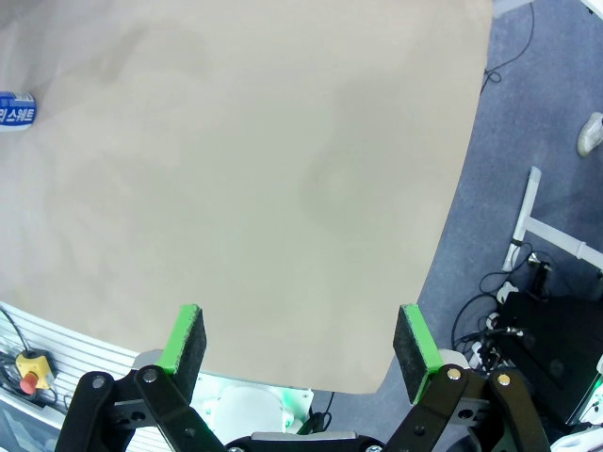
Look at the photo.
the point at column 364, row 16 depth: 13.4 inches.
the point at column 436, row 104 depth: 14.7 inches.
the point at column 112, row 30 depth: 12.7 inches.
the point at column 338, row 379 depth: 19.0 inches.
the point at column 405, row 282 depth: 17.2 inches.
